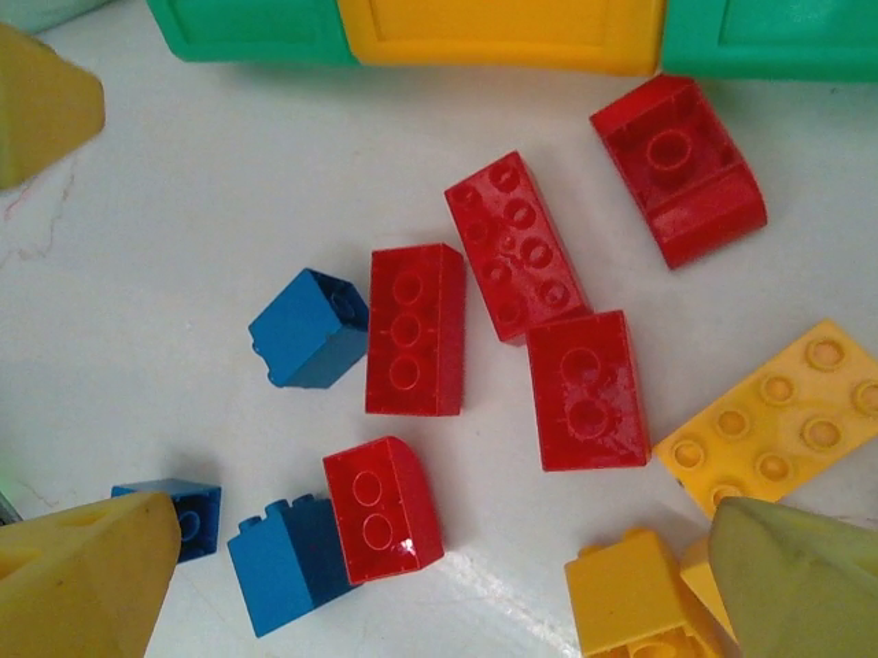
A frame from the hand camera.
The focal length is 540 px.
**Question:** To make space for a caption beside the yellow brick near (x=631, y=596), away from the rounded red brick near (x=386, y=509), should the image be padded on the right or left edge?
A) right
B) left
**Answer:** A) right

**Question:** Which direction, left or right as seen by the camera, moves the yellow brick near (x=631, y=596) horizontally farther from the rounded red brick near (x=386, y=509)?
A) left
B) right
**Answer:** B) right

